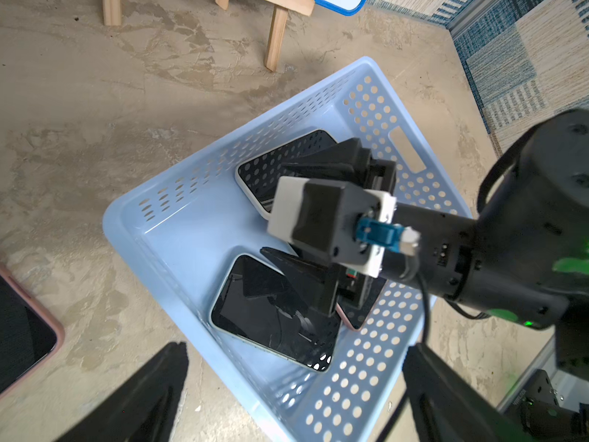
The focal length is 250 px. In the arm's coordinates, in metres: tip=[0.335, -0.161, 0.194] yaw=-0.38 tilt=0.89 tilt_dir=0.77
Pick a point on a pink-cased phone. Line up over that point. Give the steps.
Pink-cased phone: pixel (43, 316)
Spot straight below the gripper: (222, 323)
Offset right in the picture ~ -0.129 m
Offset up in the picture ~ 0.009 m
Picture right, in the arm's axes = (cos(yaw), sin(yaw)) = (cos(-0.38), sin(-0.38)) = (0.929, -0.371)
Picture up, in the arm's axes = (-sin(yaw), cos(yaw)) = (0.371, 0.929)
Move = offset right * picture right + offset up * picture up = -0.129 * (0.929, -0.371) + 0.009 * (0.371, 0.929) = (-0.117, 0.056) m
New position = tip + move = (0.335, -0.161) + (-0.117, 0.056) = (0.218, -0.105) m
Length of the move = sqrt((-0.117)**2 + 0.056**2) = 0.130 m
Lined up to begin with (within 0.02 m)? 0.130 >= 0.02, so no
